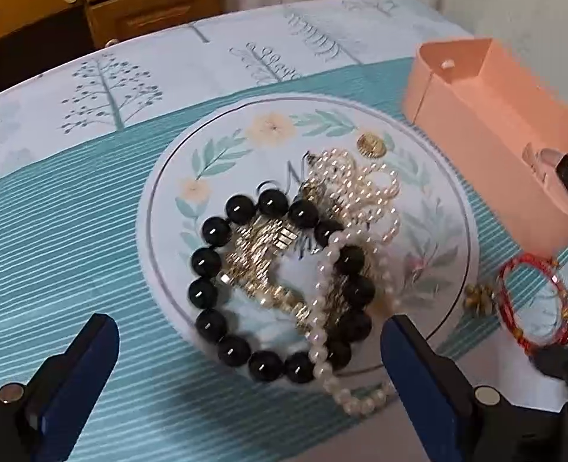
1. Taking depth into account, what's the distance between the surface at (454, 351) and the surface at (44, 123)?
Approximately 32.2 cm.
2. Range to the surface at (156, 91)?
Approximately 25.5 cm.
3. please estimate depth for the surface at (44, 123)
Approximately 23.5 cm.
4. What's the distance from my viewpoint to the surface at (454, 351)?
Approximately 16.4 cm.
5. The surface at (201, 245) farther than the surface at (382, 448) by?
Approximately 4.9 cm.
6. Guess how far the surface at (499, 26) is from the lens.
Approximately 32.7 cm.
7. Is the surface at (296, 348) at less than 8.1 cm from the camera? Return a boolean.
False
